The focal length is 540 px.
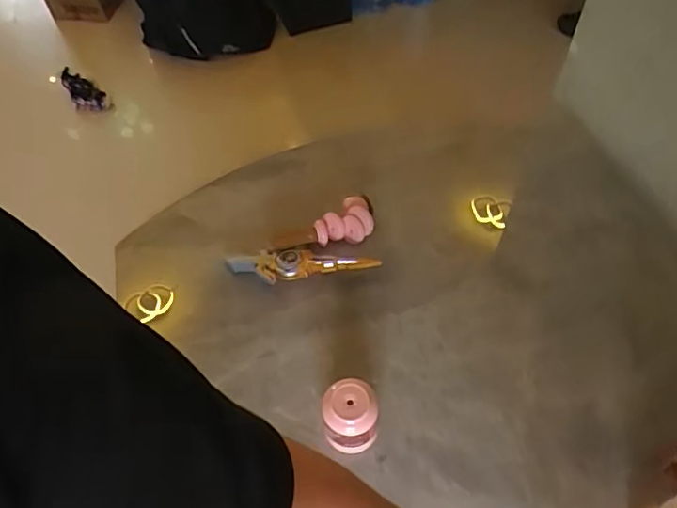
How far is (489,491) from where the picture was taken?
27.72 inches

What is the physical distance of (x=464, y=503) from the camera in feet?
2.293

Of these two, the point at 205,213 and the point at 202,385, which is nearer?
the point at 202,385

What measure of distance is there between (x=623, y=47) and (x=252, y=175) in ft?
2.429

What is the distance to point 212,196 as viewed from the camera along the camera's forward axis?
100.6 centimetres

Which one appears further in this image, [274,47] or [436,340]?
[274,47]

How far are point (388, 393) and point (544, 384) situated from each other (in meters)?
0.219

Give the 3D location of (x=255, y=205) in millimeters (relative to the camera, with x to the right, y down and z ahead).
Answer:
(-160, -93, 1050)

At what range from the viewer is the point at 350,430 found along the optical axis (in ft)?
2.169

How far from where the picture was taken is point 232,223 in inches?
41.85

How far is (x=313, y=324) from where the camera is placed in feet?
2.761

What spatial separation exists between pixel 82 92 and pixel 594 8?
1.831 metres

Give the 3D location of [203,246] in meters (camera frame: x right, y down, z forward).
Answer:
(-0.233, -0.012, 0.941)

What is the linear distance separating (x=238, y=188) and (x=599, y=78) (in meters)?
0.724

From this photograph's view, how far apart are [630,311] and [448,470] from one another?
1.172ft

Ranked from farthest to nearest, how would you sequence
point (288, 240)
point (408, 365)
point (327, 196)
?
1. point (327, 196)
2. point (288, 240)
3. point (408, 365)

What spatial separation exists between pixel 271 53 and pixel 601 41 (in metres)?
1.395

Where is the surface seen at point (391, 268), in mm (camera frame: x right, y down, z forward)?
(85, 23, 869)

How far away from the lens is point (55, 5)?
8.011 feet

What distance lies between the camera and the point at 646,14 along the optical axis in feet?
3.298

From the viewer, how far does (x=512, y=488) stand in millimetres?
701

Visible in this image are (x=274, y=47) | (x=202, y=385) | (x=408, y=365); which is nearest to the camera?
(x=202, y=385)

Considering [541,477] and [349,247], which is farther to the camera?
[349,247]
